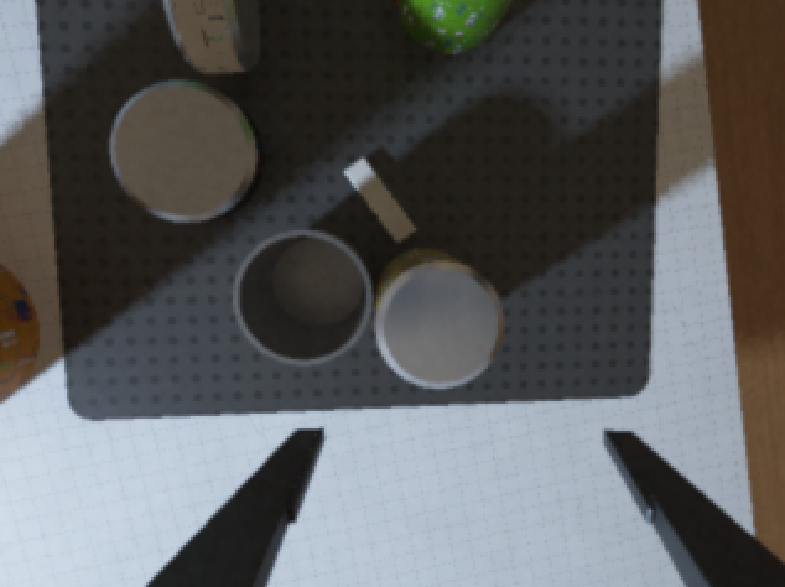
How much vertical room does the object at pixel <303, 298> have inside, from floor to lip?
~3.1 in
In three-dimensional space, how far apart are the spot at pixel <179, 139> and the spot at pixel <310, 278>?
~4.6 in
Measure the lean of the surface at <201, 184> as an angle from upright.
~90°
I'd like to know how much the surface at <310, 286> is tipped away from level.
~0°
